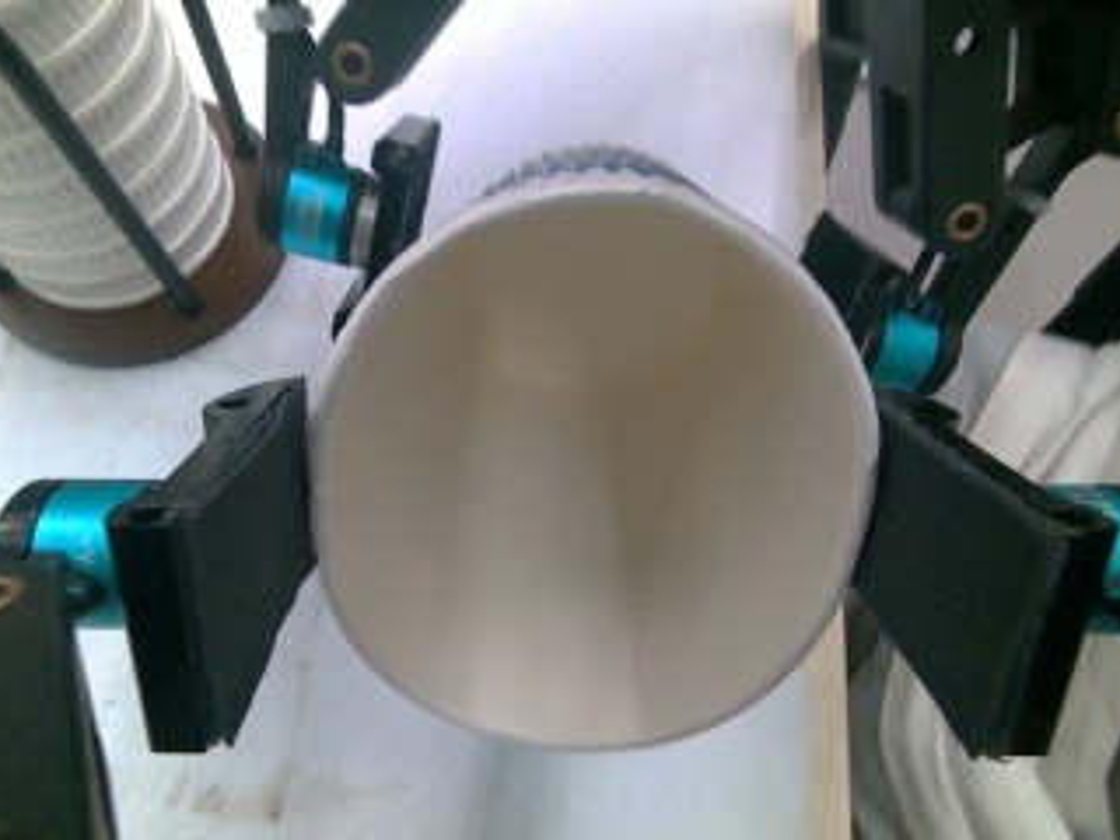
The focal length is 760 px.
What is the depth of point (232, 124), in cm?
25.4
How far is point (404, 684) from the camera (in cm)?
9.8
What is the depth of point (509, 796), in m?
0.202
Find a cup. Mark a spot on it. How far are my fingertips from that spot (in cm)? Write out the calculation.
Where the fingertips would meet: pixel (565, 469), depth ≈ 11.4 cm
Cup: pixel (596, 418), depth ≈ 13.9 cm
Ahead = object depth - fingertip depth = 13.9 - 11.4 = 2.5 cm
Right of the fingertips ≈ 0.8 cm
Down from the fingertips ≈ -0.8 cm
Straight-line distance = sqrt(ahead^2 + right^2 + down^2) = sqrt(2.5^2 + 0.8^2 + (-0.8)^2) = 2.7 cm
